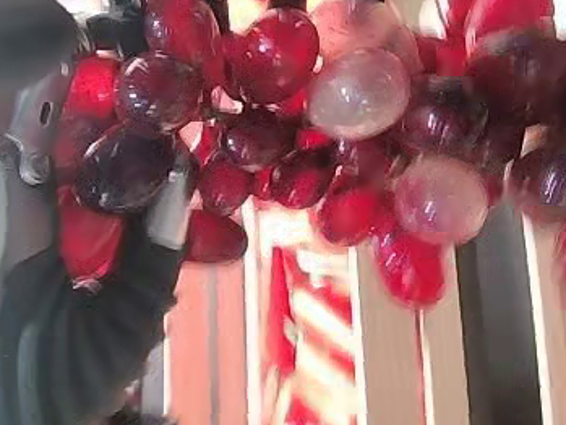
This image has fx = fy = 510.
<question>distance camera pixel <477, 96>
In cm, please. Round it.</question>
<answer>Around 13 cm.</answer>
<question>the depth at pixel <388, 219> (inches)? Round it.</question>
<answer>Its depth is about 6 in.</answer>
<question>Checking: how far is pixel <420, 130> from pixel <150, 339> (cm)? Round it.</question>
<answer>roughly 11 cm</answer>
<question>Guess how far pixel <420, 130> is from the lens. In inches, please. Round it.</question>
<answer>The depth is 5 in.</answer>
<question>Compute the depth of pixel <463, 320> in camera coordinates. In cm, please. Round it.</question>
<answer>Looks like 47 cm.</answer>
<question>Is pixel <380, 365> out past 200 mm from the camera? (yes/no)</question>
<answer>yes</answer>
